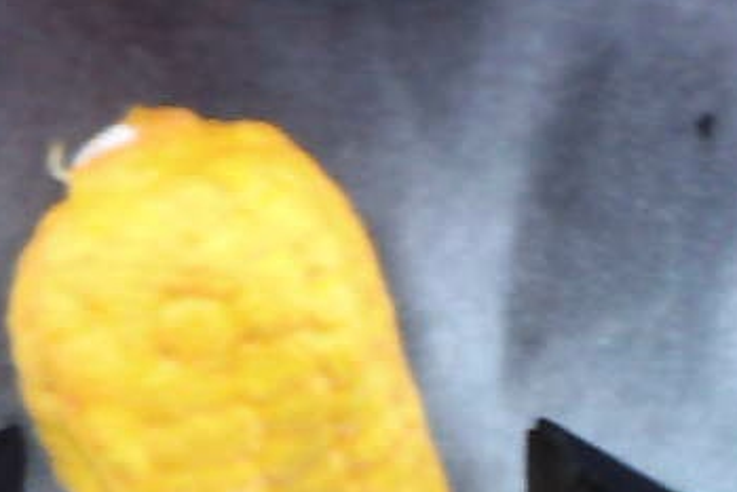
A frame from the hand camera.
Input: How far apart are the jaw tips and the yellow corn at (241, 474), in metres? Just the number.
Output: 0.034
